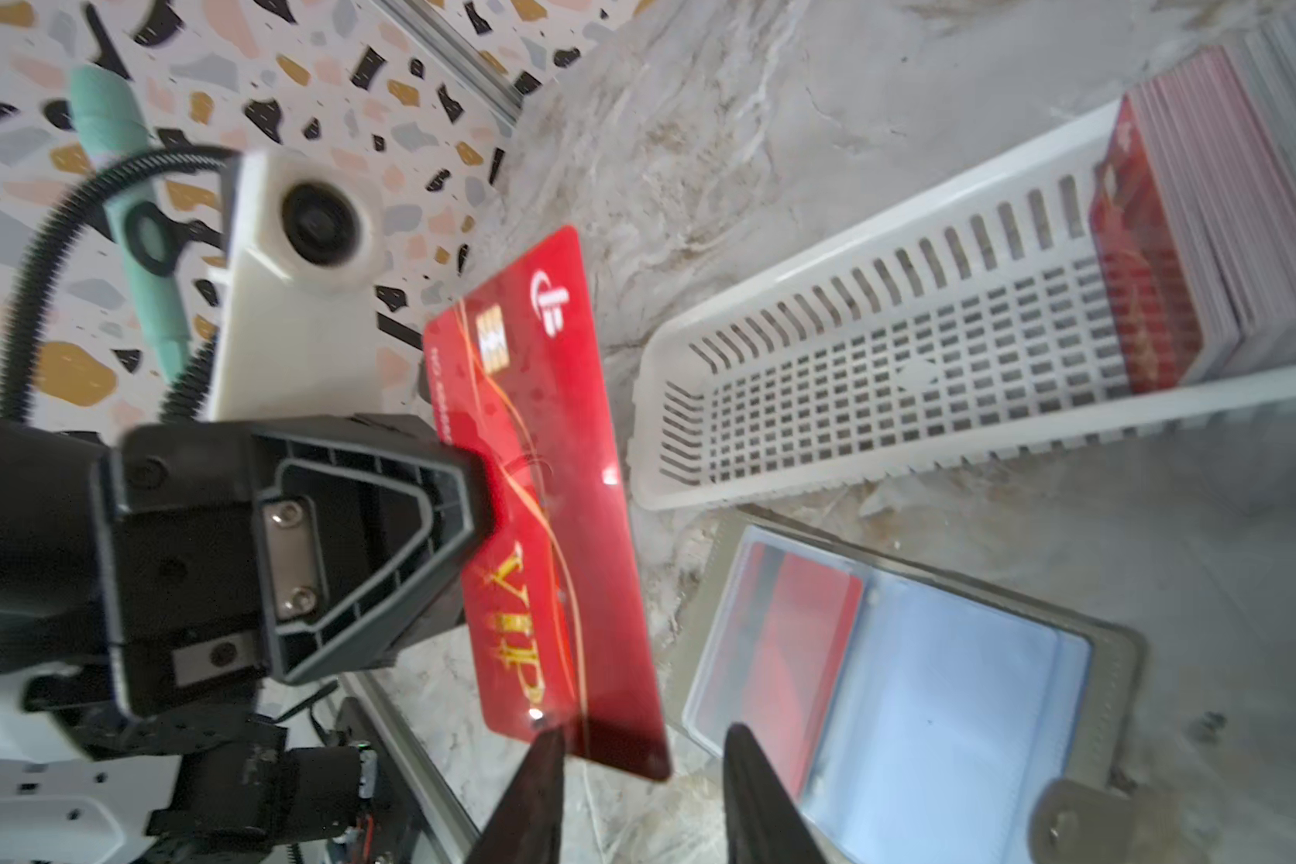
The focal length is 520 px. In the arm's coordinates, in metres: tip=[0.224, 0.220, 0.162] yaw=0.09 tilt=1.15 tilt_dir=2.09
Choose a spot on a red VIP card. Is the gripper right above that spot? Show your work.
Red VIP card: pixel (553, 600)
Going straight down, the gripper lands at: (646, 754)
Offset right in the image ≈ -0.004 m
Offset up in the image ≈ 0.022 m
Image right, in the arm's axes = (cos(yaw), sin(yaw)) = (cos(0.09), sin(0.09)) = (0.996, 0.090)
Image up, in the arm's axes = (-sin(yaw), cos(yaw)) = (-0.090, 0.996)
Move = offset right * image right + offset up * image up = -0.004 * (0.996, 0.090) + 0.022 * (-0.090, 0.996) = (-0.006, 0.022) m
New position = tip + move = (0.224, 0.220) + (-0.006, 0.022) = (0.218, 0.242) m
Distance to move = sqrt((-0.006)^2 + 0.022^2) = 0.023 m
Lined up (within 0.02 m)? 0.023 >= 0.02, so no
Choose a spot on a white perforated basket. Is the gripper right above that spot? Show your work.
White perforated basket: pixel (919, 345)
Going straight down, the gripper lands at: (646, 754)
Offset right in the image ≈ 0.040 m
Offset up in the image ≈ 0.154 m
Image right, in the arm's axes = (cos(yaw), sin(yaw)) = (cos(0.09), sin(0.09)) = (0.996, 0.090)
Image up, in the arm's axes = (-sin(yaw), cos(yaw)) = (-0.090, 0.996)
Move = offset right * image right + offset up * image up = 0.040 * (0.996, 0.090) + 0.154 * (-0.090, 0.996) = (0.026, 0.157) m
New position = tip + move = (0.224, 0.220) + (0.026, 0.157) = (0.250, 0.377) m
Distance to move = sqrt(0.026^2 + 0.157^2) = 0.159 m
Lined up (within 0.02 m)? 0.159 >= 0.02, so no
